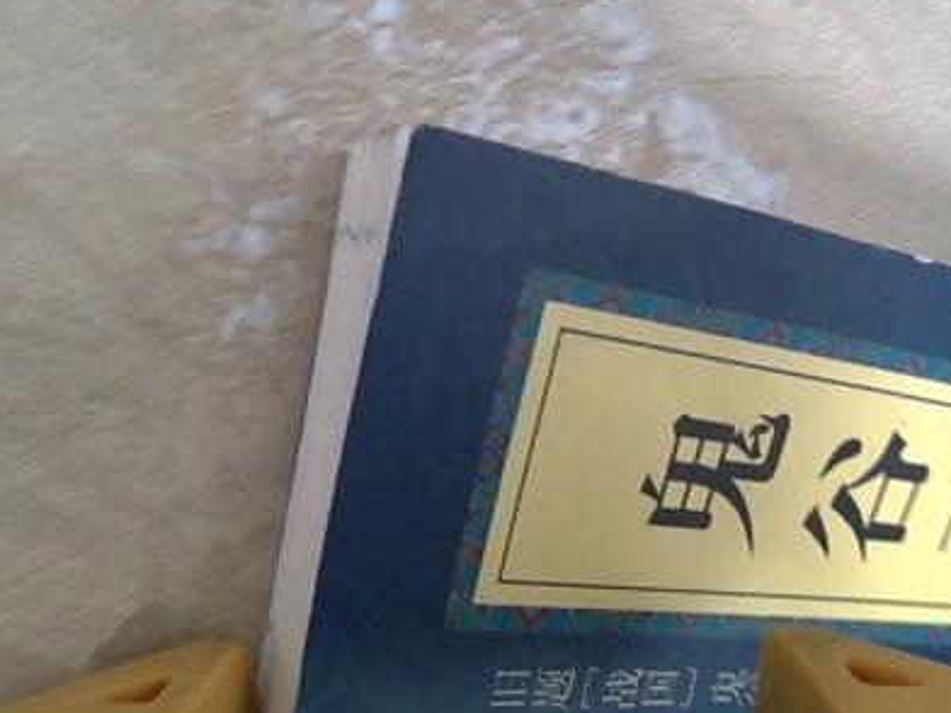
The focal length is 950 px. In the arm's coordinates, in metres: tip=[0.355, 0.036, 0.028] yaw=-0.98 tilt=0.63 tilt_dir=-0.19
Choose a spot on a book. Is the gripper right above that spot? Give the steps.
Book: at (430, 483)
Going straight down, the gripper lands at: (500, 676)
Gap right in the picture ≈ -0.010 m
Gap up in the picture ≈ 0.021 m
Picture right, in the arm's axes = (cos(yaw), sin(yaw)) = (cos(-0.98), sin(-0.98)) = (0.557, -0.830)
Picture up, in the arm's axes = (-sin(yaw), cos(yaw)) = (0.830, 0.557)
Move = gap right * picture right + gap up * picture up = -0.010 * (0.557, -0.830) + 0.021 * (0.830, 0.557) = (0.012, 0.020) m
Goal = tip + move = (0.355, 0.036) + (0.012, 0.020) = (0.367, 0.056) m
Distance to move = sqrt(0.012^2 + 0.020^2) = 0.023 m
Lined up (within 0.02 m)? 0.023 >= 0.02, so no
